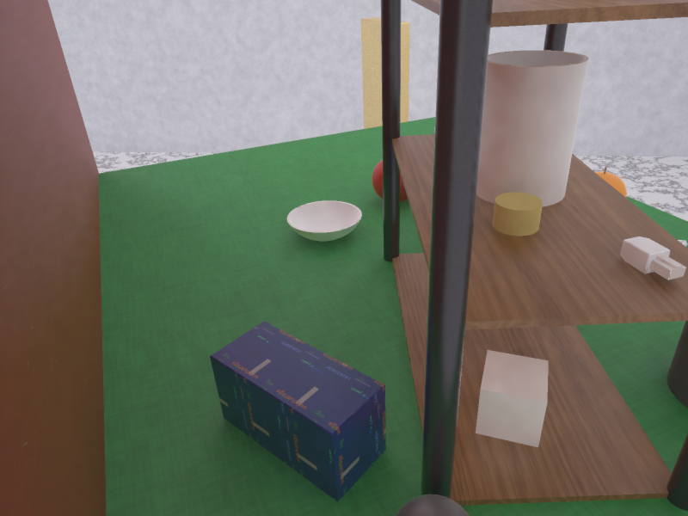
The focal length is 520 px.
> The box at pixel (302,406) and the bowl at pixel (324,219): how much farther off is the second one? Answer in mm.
423
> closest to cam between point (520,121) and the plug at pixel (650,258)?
plug at pixel (650,258)
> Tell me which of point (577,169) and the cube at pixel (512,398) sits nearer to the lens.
cube at pixel (512,398)
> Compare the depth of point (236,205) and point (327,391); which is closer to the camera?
point (327,391)
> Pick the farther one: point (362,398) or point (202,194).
point (202,194)
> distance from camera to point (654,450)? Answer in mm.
405
